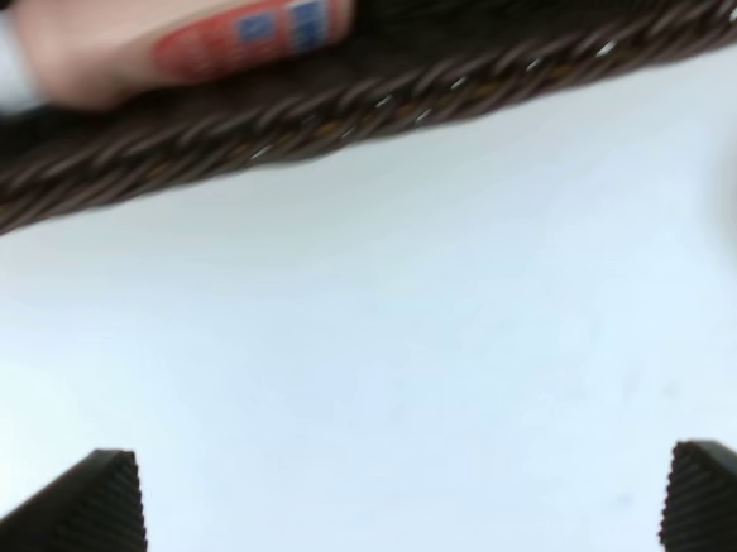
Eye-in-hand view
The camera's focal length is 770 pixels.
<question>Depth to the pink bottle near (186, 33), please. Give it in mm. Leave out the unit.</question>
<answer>226</answer>
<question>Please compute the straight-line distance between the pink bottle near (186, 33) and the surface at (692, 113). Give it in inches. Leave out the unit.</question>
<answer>7.9</answer>
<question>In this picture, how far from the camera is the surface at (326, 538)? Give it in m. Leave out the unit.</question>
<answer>0.347</answer>
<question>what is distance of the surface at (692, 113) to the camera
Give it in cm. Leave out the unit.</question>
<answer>31.1</answer>
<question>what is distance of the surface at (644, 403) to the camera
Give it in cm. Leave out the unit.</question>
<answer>34.3</answer>
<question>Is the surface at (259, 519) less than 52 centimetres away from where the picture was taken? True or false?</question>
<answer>true</answer>
